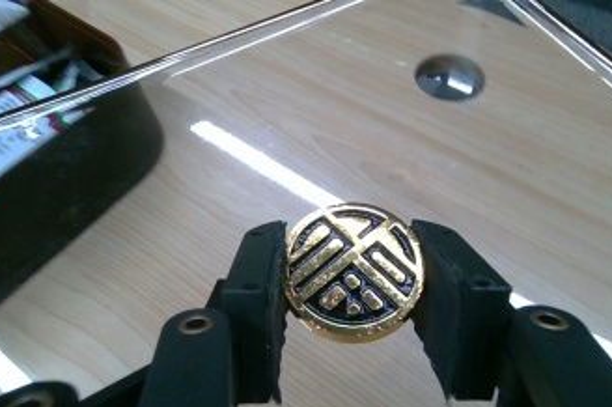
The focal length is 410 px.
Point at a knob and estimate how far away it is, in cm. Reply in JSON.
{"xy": [448, 77], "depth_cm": 29.4}
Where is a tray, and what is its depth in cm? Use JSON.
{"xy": [30, 168], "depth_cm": 19.8}
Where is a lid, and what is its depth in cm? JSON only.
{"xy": [198, 196], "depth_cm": 25.3}
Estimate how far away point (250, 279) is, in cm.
7.4
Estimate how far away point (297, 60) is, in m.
0.310
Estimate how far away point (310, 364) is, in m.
0.200
